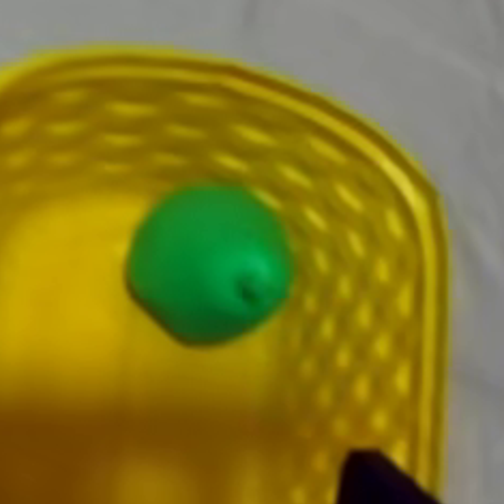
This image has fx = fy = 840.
distance camera to the pear near (209, 262) - 300 millimetres
the pear near (209, 262) width (real) - 62 millimetres
3D dist the basket near (397, 176) to the pear near (209, 262) - 74 millimetres
sensor-to-basket near (397, 176) distance - 283 millimetres
